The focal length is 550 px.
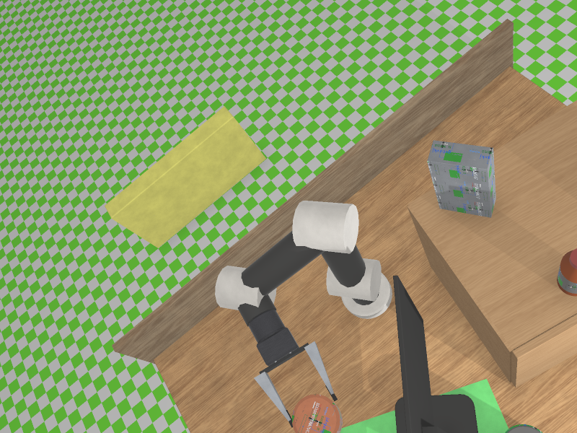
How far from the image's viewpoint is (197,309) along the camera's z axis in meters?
1.449

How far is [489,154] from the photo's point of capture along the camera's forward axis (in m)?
0.824

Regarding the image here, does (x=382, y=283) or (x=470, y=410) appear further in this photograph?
(x=382, y=283)

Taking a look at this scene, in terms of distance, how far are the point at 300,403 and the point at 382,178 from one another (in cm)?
68.1

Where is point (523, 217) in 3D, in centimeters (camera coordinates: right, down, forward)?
(40.6, 0.2, 95.1)

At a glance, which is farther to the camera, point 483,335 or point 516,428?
point 483,335

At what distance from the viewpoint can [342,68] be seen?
2.836 meters

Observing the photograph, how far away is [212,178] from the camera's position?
2646 millimetres

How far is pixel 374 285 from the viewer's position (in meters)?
1.218

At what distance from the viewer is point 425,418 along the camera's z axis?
101.1 cm

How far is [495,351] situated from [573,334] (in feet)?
0.615

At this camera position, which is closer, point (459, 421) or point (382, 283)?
point (459, 421)

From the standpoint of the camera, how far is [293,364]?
136.0cm

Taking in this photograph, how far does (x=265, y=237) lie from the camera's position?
138.8 centimetres

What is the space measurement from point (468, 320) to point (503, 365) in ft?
0.537

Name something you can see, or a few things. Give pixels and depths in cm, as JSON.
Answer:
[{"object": "box", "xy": [463, 177], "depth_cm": 86.5}]

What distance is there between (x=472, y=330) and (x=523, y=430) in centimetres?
26.3

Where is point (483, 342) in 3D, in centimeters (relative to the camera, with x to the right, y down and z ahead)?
(42.5, 27.4, 120.2)
